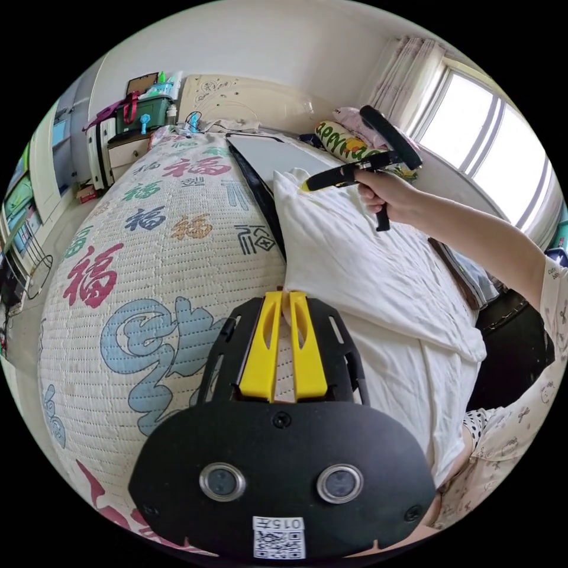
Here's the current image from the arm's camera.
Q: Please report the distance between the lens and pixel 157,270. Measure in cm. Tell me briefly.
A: Pixel 157,270 sits about 19.6 cm away.
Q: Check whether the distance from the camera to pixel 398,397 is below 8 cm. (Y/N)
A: N
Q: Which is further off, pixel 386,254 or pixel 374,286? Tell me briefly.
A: It would be pixel 386,254.
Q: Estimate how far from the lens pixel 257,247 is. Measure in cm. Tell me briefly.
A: Roughly 26.6 cm from the viewpoint.
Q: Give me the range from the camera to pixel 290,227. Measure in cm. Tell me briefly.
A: It's 29.5 cm away.
